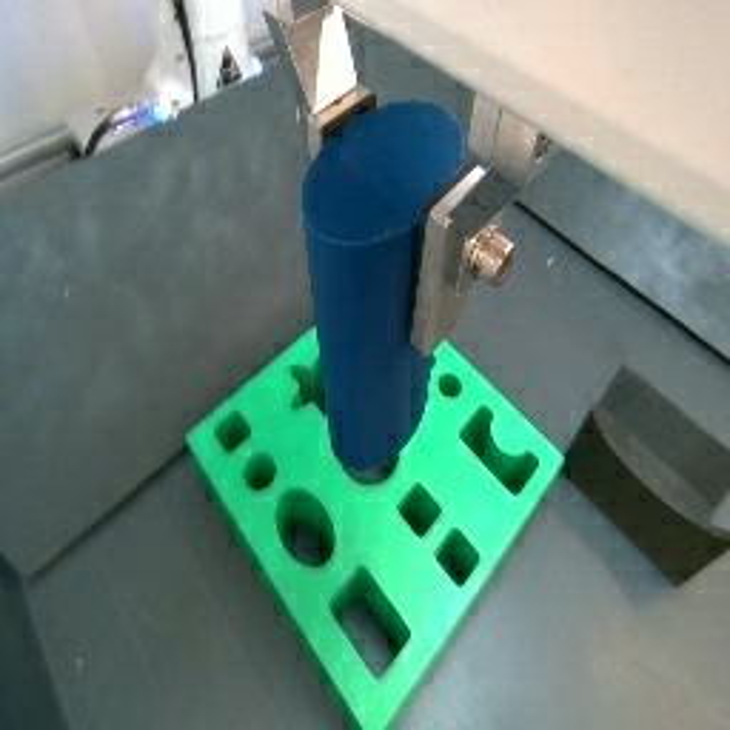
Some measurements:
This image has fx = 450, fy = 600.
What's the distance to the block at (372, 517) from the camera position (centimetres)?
That's 34.7 cm.
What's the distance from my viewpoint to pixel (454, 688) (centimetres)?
Roughly 33.5 cm from the viewpoint.
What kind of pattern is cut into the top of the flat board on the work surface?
Holes of various shapes
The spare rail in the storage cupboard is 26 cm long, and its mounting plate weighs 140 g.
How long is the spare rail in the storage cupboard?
The spare rail is 26 cm long.
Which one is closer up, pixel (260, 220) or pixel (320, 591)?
That's pixel (320, 591).
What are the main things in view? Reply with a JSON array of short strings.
["blue oval cylinder", "metal gripper fingers", "green board with shaped holes", "dark block with a curved side", "grey work surface", "white robot equipment in the background"]
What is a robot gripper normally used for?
Grasping and holding objects
